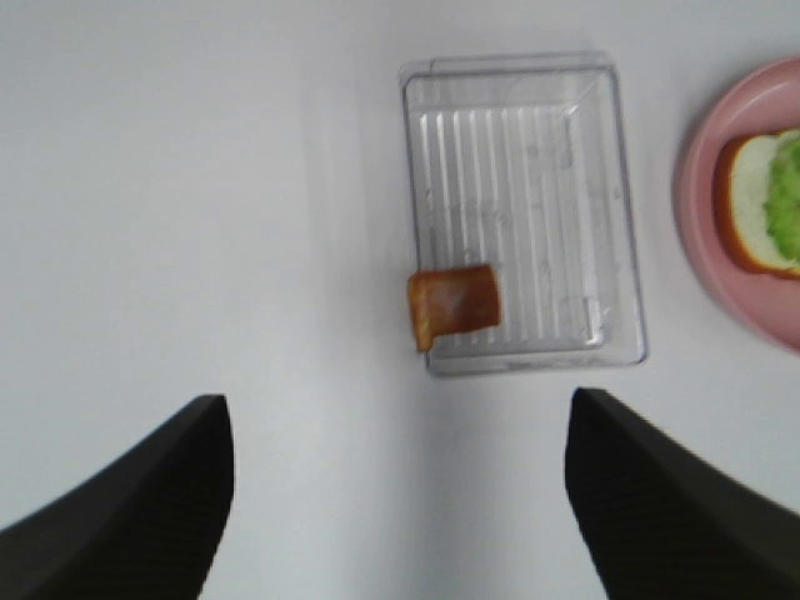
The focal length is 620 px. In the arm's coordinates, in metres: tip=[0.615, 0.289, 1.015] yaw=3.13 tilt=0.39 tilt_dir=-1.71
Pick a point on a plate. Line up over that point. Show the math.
Plate: pixel (763, 103)
Where the gripper would land: (366, 332)
Error right in the picture ≈ 0.268 m
Error up in the picture ≈ 0.159 m
Picture right, in the arm's axes = (cos(yaw), sin(yaw)) = (cos(3.13), sin(3.13)) = (-1.000, 0.012)
Picture up, in the arm's axes = (-sin(yaw), cos(yaw)) = (-0.012, -1.000)
Move = error right · picture right + error up · picture up = 0.268 · (-1.000, 0.012) + 0.159 · (-0.012, -1.000) = (-0.270, -0.156) m
Target = tip + move = (0.615, 0.289) + (-0.270, -0.156) = (0.345, 0.133) m
Distance to move = √((-0.270)² + (-0.156)²) = 0.312 m
Lined up to begin with (within 0.02 m)? 0.312 ≥ 0.02, so no
